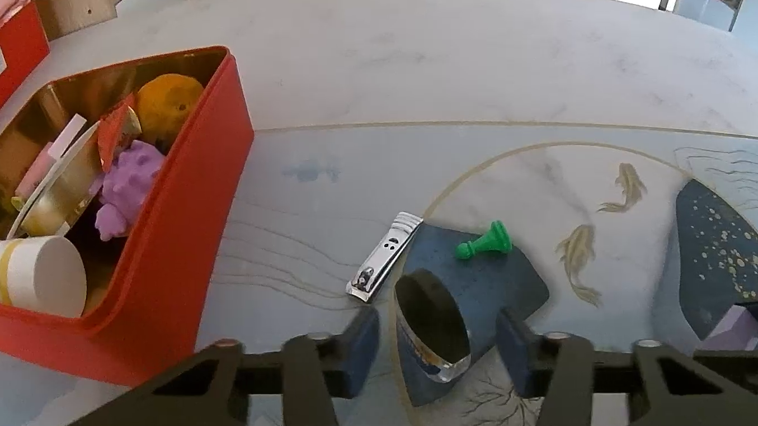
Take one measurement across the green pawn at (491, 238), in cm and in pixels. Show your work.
Real size: about 2.5 cm
Edges: (459, 243), (509, 236)
Apparent size = sqrt((509 - 459)^2 + (243 - 236)^2) = 50 px
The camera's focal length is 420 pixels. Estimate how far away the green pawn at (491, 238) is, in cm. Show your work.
Depth = focal length * real size / apparent size = 420 * 2.5 / 50 = 21.0 cm
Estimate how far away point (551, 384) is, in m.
0.08
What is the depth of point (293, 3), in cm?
40.5
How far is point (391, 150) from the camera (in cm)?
25.3
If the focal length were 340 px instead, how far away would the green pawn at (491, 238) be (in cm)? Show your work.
Depth = focal length * real size / apparent size = 340 * 2.5 / 50 = 17.0 cm
